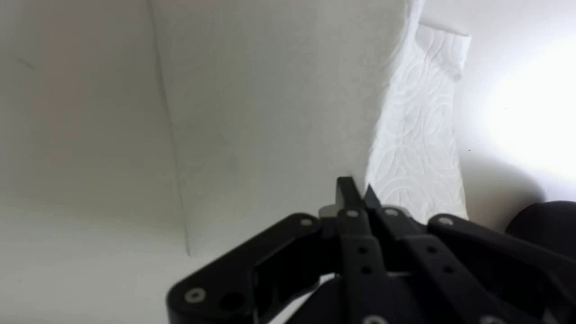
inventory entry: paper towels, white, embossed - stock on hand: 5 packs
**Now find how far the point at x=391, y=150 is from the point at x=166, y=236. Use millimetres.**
165 millimetres.

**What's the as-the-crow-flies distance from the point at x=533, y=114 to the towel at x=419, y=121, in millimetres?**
116 millimetres.

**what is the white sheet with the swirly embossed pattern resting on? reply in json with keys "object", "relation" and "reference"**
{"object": "embossed white sheet", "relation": "on", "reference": "white surface"}

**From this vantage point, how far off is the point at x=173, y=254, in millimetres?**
226 millimetres.

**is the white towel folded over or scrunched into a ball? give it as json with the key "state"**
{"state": "folded over"}

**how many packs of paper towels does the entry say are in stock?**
5 packs

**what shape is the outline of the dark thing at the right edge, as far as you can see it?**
rounded, like a curve

